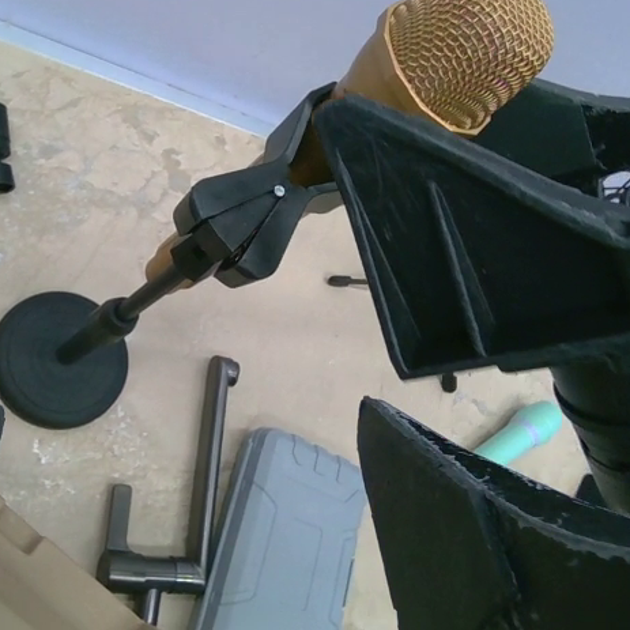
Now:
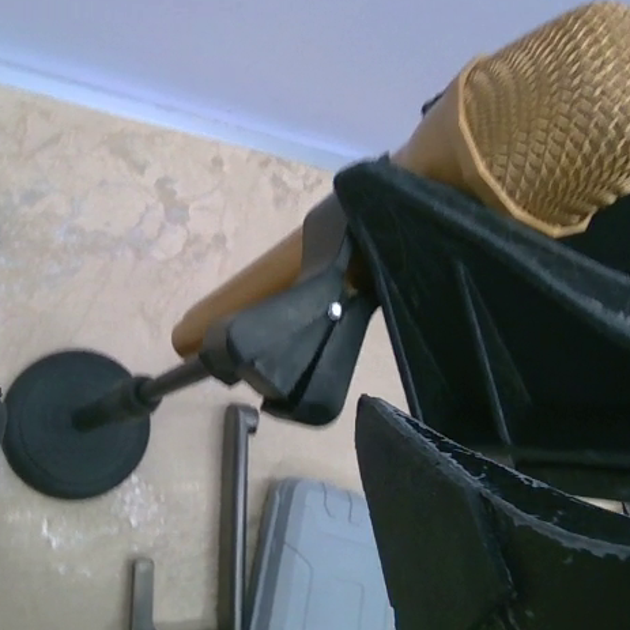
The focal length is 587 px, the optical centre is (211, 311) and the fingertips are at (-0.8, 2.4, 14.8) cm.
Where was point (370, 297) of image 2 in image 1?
[311, 190]
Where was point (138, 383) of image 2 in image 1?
[116, 303]
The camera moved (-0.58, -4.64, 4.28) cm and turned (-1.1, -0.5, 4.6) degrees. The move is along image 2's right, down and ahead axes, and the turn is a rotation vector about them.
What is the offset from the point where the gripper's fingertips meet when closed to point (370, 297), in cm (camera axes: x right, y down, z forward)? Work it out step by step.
Same point in image 1: (311, 190)
Lens distortion: small
With the camera's turn undone = (311, 190) rotated by (1.1, 0.5, -4.6) degrees = (306, 170)
Disparity in y = 170 - 297 = -127 px
Pixels from centre = 170 - 311 = -141 px
Depth = (focal length · move down - pixels from centre · move ahead) / disparity = (587 · (-4.64) - (-141) · 4.28) / (-127) = (-2723.68 - (-603.48)) / (-127) = -2120.2 / (-127) = 16.7 cm
Right of the camera = (x - centre x) · depth / focal length = (370 - 211) · 16.7 / 587 = 4.5 cm
Down from the camera = (y - centre y) · depth / focal length = (297 - 311) · 16.7 / 587 = -0.4 cm
Offset = (right, down, depth) - fingertips = (4.5, -0.4, 16.7) - (-0.8, 2.4, 14.8) = (5.3, -2.8, 1.9) cm
Would closing now pinch that exact spot? no
